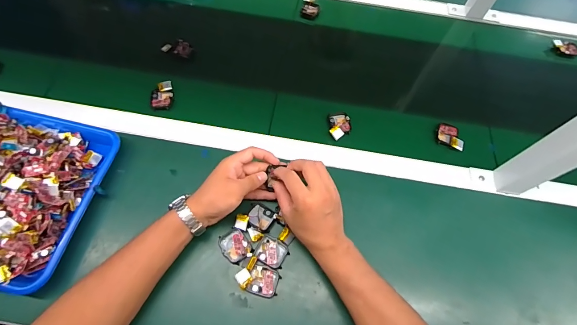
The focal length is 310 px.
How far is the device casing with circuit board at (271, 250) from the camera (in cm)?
45.1
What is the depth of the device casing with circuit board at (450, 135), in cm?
56.1
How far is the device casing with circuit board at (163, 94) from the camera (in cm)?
56.2
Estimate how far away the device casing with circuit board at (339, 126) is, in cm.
55.6
